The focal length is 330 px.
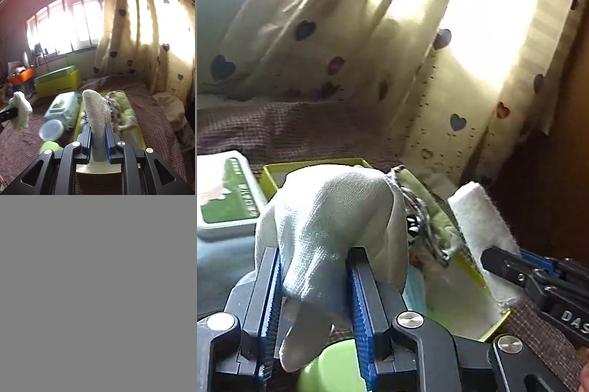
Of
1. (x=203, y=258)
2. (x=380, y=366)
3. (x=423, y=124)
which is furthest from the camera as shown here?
(x=423, y=124)

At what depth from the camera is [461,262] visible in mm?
371

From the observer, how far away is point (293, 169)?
38.2cm

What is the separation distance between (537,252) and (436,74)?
68.1 centimetres

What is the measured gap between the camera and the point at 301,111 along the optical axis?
1.614 feet

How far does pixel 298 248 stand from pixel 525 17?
0.975m

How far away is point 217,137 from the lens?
38.5 cm

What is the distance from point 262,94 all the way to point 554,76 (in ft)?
2.805

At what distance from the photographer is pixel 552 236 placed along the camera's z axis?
1021mm

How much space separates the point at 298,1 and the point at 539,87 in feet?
2.387

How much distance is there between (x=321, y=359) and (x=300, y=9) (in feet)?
1.761

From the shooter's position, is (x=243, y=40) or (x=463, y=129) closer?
(x=243, y=40)

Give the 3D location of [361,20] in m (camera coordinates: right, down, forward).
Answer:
(-0.047, -0.341, 0.584)

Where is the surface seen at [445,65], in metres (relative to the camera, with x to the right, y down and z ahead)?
(0.154, -0.343, 0.840)

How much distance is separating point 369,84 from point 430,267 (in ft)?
1.768

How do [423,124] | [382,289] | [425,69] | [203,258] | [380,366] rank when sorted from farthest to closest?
[423,124], [425,69], [203,258], [382,289], [380,366]

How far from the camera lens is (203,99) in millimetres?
501

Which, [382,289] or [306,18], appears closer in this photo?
[382,289]

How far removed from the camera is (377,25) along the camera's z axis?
0.623 m

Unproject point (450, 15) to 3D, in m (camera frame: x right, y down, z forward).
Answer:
(0.174, -0.461, 0.775)

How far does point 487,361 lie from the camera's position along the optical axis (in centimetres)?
7.5

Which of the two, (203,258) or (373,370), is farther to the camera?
(203,258)

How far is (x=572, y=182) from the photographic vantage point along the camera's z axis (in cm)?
96.1
